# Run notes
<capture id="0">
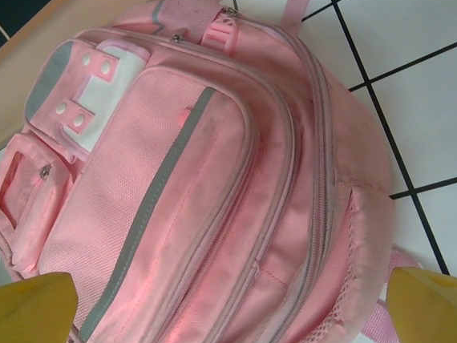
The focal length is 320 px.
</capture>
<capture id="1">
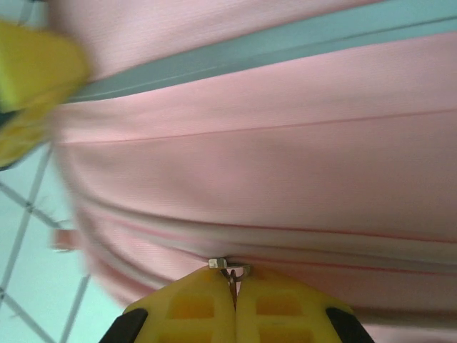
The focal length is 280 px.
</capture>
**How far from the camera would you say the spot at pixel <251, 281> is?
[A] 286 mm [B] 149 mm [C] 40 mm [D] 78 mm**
D

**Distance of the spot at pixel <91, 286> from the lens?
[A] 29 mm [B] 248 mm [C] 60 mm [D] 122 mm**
B

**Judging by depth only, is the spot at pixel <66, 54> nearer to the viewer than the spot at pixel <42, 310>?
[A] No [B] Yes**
B

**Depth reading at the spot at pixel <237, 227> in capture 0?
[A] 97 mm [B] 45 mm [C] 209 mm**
C

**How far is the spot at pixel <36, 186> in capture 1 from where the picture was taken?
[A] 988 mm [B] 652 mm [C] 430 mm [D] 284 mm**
D

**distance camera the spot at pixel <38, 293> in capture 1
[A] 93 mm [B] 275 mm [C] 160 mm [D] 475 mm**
B

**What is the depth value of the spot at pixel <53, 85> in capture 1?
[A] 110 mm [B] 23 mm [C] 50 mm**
A

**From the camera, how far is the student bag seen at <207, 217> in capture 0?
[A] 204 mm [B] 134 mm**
A

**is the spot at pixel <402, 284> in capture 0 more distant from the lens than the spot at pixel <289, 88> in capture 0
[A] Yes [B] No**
B

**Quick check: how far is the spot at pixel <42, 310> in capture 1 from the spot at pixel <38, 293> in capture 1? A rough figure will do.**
17 mm

